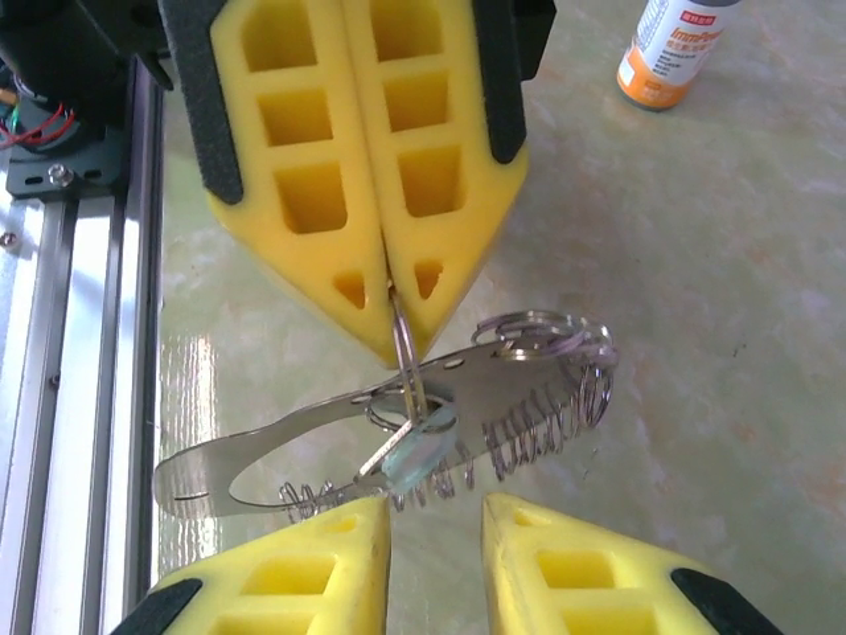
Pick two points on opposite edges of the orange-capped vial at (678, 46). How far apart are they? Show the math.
Real size ~ 5.1 cm
Endpoints: (637, 24), (703, 60)
Size in pixels = sqrt((703 - 637)**2 + (60 - 24)**2) = 75 px
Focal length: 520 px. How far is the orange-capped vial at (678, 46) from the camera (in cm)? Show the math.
Distance = focal length * real size / size in pixels = 520 * 5.1 / 75 = 35.4 cm
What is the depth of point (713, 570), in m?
0.255
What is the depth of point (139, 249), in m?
0.316
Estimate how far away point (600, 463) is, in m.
0.274
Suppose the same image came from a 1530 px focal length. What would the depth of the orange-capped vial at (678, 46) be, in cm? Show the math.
Distance = focal length * real size / size in pixels = 1530 * 5.1 / 75 = 104.0 cm
